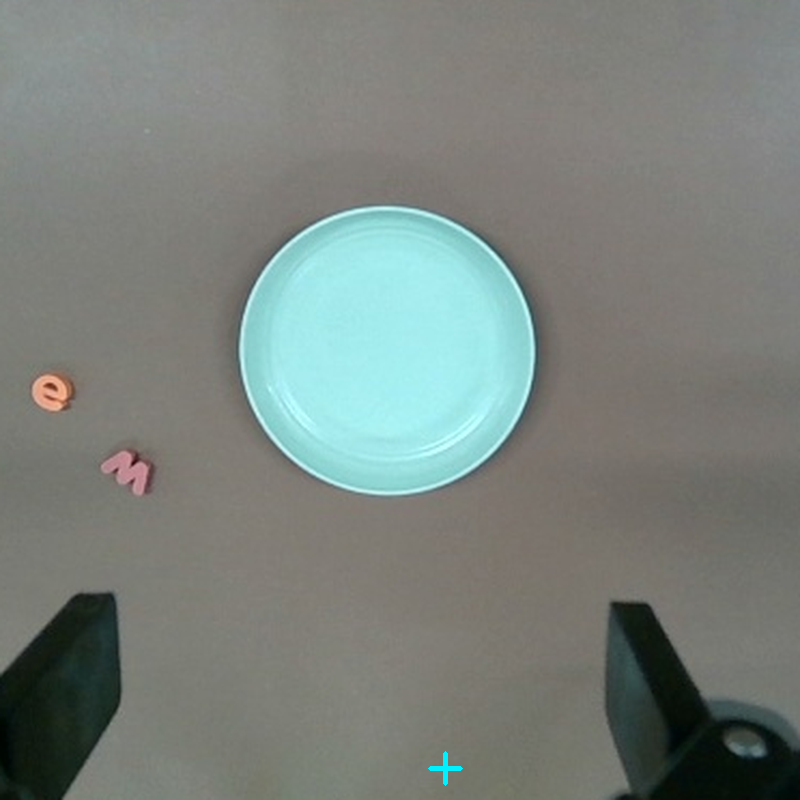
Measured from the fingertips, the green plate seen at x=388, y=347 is 0.418 m away.
